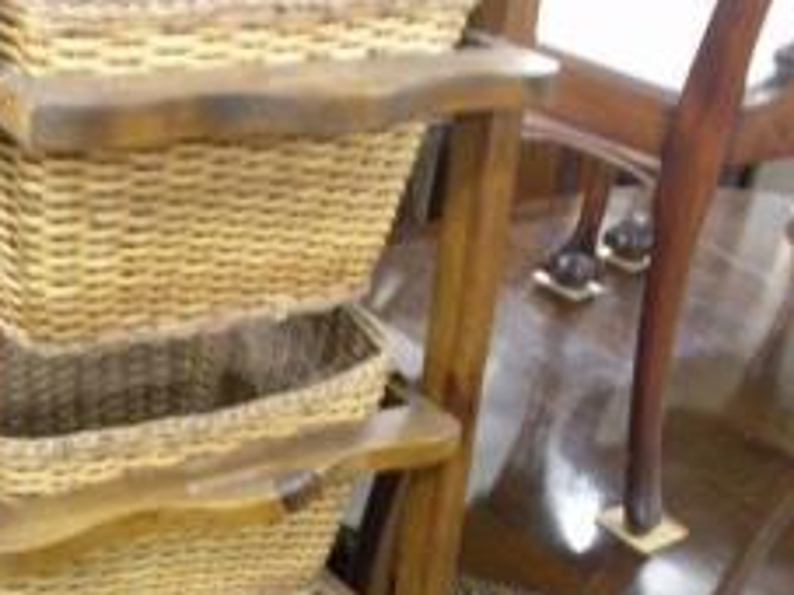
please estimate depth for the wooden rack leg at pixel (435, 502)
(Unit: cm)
179.2 centimeters
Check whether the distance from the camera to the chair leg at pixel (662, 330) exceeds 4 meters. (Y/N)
N
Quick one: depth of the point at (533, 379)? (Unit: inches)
98.0 inches
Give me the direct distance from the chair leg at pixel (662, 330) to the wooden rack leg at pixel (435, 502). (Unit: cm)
40.8 centimeters
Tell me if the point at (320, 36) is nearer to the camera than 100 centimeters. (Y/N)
N
